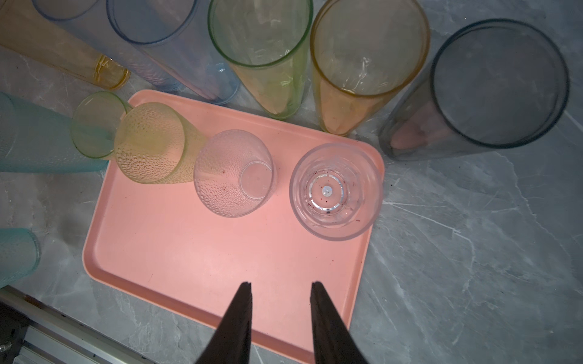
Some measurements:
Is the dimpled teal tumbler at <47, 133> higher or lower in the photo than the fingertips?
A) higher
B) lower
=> A
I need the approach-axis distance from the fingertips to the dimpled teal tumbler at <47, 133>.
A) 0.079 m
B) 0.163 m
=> B
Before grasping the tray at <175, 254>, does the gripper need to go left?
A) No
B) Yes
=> B
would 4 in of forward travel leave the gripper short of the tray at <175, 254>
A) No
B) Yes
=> B
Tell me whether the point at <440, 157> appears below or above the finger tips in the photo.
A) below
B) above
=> B
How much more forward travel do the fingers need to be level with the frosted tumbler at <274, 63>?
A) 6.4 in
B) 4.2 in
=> B
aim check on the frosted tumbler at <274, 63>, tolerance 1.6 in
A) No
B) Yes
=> A
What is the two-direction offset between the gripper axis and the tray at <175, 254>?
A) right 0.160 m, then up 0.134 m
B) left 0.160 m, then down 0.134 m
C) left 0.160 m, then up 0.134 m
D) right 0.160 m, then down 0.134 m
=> B
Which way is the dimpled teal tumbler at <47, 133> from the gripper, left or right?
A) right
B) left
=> B
